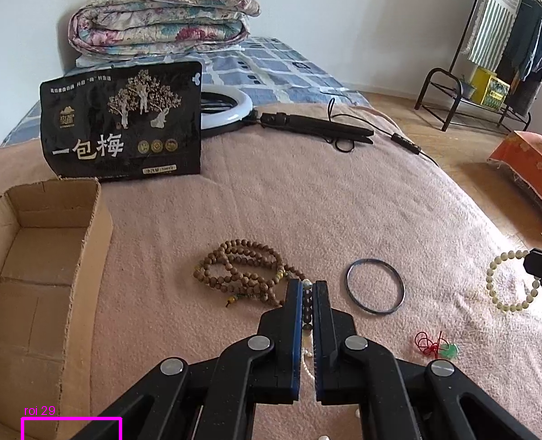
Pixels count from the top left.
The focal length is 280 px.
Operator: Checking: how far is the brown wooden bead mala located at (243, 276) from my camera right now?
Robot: 25.1 centimeters
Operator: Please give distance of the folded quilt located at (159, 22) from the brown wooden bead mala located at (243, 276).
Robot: 102.5 centimeters
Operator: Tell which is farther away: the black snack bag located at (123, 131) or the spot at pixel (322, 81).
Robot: the spot at pixel (322, 81)
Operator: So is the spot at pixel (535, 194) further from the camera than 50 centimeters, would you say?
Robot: yes
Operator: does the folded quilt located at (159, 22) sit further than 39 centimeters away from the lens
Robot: yes
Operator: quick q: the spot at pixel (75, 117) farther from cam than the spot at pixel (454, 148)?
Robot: no
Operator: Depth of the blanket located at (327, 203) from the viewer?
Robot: 36.1 centimeters
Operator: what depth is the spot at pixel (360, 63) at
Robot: 162.2 centimeters
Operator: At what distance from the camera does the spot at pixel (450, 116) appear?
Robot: 147.0 centimeters
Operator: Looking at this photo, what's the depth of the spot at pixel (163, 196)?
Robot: 33.3 centimeters
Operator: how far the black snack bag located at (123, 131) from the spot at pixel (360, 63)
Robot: 180.3 centimeters
